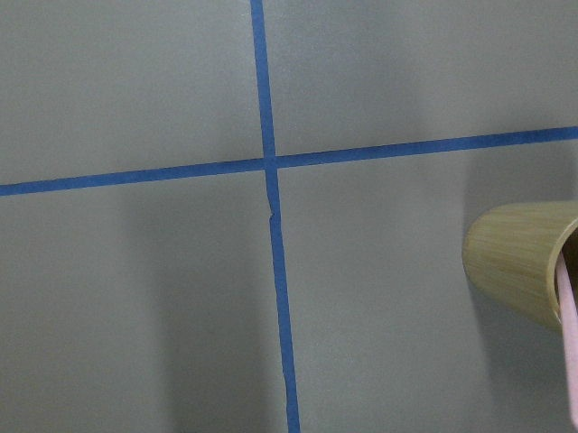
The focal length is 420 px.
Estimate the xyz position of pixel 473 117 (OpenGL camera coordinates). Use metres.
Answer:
(0.147, 0.078, -0.334)

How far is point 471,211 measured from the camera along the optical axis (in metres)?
0.336

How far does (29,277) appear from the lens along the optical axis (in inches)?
14.24

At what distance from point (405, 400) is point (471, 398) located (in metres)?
0.053

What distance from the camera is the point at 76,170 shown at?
14.03 inches

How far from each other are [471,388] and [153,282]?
27.8 cm

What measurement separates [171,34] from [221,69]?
52 millimetres

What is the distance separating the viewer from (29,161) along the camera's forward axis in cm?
35.9

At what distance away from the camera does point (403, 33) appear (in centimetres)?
33.6

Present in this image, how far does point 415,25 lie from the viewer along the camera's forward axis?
0.335m

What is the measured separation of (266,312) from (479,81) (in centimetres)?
25.4

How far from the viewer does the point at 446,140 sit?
0.336 meters

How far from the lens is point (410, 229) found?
34.0 cm

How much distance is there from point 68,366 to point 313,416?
0.216 meters

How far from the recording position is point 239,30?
34.4 cm

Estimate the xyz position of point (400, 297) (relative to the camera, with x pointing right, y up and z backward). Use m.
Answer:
(0.090, -0.067, -0.342)

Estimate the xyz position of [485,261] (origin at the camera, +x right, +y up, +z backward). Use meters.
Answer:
(0.136, -0.032, -0.290)

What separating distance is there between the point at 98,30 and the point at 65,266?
203 millimetres
